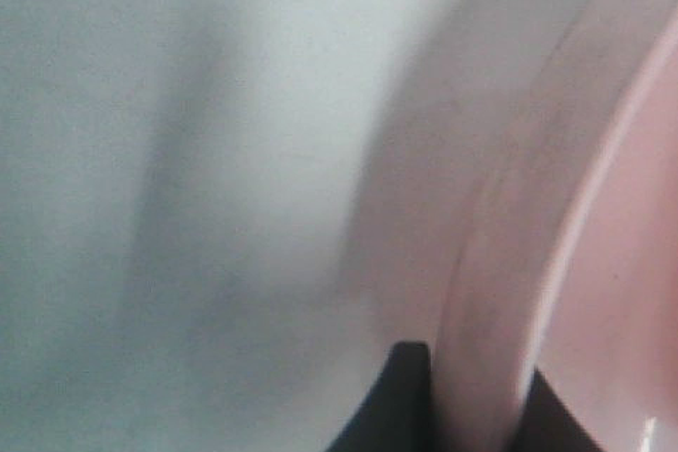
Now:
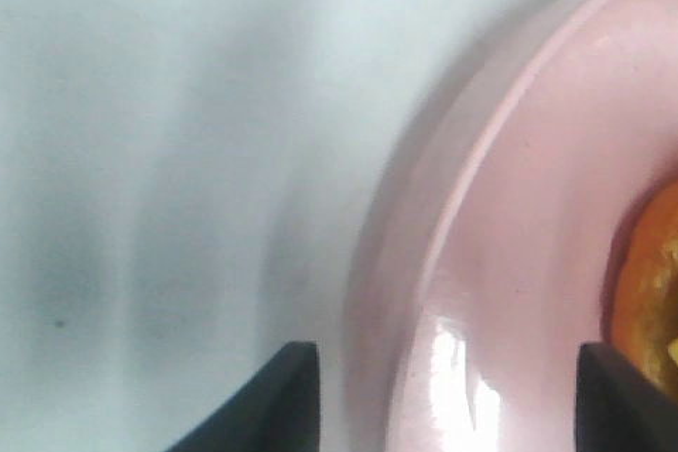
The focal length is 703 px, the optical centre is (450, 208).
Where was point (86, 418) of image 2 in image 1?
out of view
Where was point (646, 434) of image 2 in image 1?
on the gripper
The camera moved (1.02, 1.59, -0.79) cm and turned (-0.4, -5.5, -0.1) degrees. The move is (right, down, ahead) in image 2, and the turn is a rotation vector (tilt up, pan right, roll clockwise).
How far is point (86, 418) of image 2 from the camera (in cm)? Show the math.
Same point in image 1: out of view, so can't triangulate
Estimated depth ≈ 12.4 cm
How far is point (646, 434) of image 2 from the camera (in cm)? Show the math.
Same point in image 1: it moves with the camera, so can't triangulate
Estimated depth ≈ 9.1 cm
